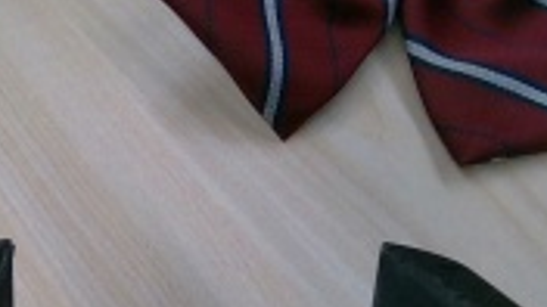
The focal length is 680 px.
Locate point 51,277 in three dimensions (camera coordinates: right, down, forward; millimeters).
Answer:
(-62, 34, 179)

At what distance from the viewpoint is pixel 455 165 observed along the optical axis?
20.8 centimetres

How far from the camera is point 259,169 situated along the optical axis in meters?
0.201

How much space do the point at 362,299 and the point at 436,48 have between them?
0.250 ft

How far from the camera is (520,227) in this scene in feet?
0.663

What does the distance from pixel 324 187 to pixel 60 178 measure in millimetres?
77

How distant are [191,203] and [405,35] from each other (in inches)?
3.14

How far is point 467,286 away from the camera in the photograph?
0.306 feet

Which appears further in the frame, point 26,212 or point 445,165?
point 445,165

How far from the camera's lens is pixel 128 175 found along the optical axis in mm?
196

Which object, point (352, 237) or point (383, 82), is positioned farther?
point (383, 82)

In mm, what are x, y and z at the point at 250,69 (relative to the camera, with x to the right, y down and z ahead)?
(-7, -23, 194)

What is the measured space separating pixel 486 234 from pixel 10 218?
0.438 feet

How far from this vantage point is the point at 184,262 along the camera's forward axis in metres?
0.186

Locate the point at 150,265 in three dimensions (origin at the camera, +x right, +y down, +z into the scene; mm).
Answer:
(-34, 31, 184)

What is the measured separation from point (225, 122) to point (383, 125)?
4.6cm

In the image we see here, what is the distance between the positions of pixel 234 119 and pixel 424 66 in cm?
5.5

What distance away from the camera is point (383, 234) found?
0.197m

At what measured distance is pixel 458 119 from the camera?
0.675 ft

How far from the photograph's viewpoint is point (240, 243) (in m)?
0.190
